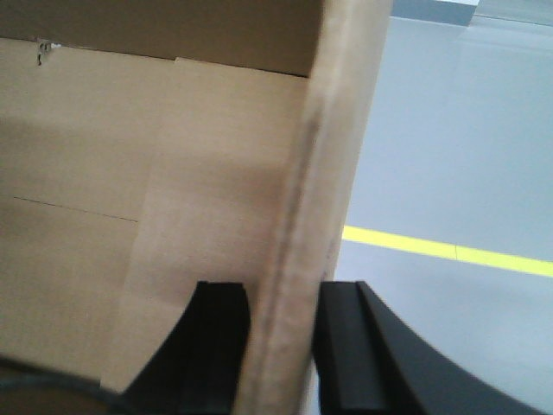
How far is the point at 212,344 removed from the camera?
0.283 ft

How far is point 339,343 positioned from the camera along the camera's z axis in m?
0.083

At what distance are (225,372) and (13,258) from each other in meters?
0.317

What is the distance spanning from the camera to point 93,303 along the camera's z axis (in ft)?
1.023

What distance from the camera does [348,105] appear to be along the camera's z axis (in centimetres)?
7.8

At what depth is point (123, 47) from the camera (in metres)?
0.324

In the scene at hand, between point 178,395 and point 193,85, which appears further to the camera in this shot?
point 193,85

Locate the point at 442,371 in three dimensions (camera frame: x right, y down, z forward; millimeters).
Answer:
(27, 29, 70)

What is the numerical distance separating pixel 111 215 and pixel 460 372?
294mm

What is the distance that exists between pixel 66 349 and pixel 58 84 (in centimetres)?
20.3

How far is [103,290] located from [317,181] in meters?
0.282

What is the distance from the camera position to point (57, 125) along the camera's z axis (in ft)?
1.107

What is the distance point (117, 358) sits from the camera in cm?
30.4

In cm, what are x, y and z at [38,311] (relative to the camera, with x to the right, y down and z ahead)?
(-17.4, 8.7, 31.7)

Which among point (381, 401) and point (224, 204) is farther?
point (224, 204)

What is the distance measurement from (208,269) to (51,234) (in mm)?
124

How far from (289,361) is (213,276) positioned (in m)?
0.227

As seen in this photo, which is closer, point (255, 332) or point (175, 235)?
point (255, 332)

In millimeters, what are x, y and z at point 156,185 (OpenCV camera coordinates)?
(-89, -6, 319)

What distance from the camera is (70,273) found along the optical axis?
318 millimetres

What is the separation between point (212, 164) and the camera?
1.032ft
